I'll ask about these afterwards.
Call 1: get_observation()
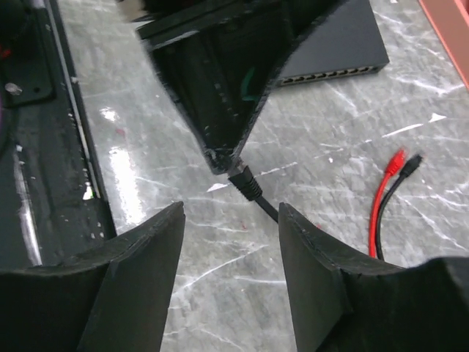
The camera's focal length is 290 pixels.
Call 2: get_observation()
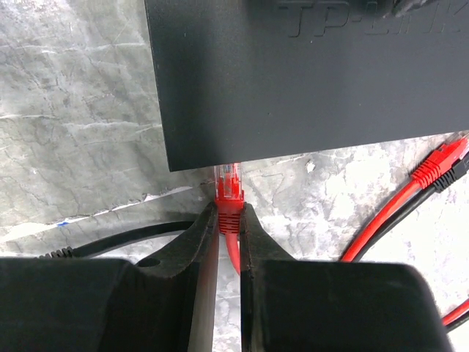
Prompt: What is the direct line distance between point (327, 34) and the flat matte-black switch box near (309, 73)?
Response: 0.5 inches

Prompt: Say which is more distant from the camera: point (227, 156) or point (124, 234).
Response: point (124, 234)

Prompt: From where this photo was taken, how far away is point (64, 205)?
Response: 5.0 inches

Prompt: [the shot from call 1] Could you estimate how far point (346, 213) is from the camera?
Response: 13.2 inches

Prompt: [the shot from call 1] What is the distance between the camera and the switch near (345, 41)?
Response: 13.8 inches

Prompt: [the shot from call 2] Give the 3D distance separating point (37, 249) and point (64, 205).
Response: 1.1 inches

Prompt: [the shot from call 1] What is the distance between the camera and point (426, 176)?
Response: 14.0 inches

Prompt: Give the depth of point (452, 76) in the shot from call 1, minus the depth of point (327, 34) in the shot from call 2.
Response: 11.4 inches

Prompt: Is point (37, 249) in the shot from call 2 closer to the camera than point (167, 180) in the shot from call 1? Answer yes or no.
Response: yes

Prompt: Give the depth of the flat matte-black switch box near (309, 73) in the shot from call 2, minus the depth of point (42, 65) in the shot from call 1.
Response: -8.4 inches

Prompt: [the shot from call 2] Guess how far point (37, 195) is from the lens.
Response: 4.8 inches

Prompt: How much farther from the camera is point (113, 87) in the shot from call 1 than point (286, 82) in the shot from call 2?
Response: 9.0 inches

